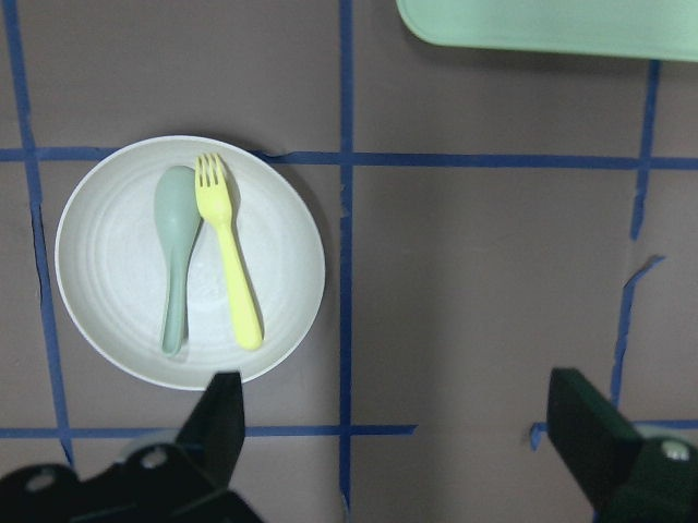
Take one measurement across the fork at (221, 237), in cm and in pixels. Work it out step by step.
Physical span: about 15.6 cm
Opposite edges: (202, 155), (249, 349)
Apparent span = sqrt((249 - 202)^2 + (349 - 155)^2) = 200 px
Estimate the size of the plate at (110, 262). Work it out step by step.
Physical span: about 20.1 cm
Opposite edges: (56, 263), (324, 263)
Apparent span = 324 - 56 = 268 px
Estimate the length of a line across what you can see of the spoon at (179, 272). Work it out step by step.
Physical span: about 14.0 cm
Opposite edges: (174, 167), (183, 337)
Apparent span = sqrt((183 - 174)^2 + (337 - 167)^2) = 170 px
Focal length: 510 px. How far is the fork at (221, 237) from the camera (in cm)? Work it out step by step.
Depth = focal length * physical span / apparent span = 510 * 15.6 / 200 = 39.8 cm
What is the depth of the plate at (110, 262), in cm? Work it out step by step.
Depth = focal length * physical span / apparent span = 510 * 20.1 / 268 = 38.2 cm
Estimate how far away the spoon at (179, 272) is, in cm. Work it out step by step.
Depth = focal length * physical span / apparent span = 510 * 14.0 / 170 = 42.0 cm
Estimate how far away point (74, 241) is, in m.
0.384
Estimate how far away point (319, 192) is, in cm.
40.5
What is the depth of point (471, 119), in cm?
39.6
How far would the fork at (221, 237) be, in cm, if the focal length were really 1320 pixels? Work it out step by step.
Depth = focal length * physical span / apparent span = 1320 * 15.6 / 200 = 103.0 cm
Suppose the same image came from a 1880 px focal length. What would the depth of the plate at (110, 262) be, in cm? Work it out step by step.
Depth = focal length * physical span / apparent span = 1880 * 20.1 / 268 = 141.0 cm
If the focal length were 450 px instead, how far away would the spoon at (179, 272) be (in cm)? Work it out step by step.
Depth = focal length * physical span / apparent span = 450 * 14.0 / 170 = 37.1 cm
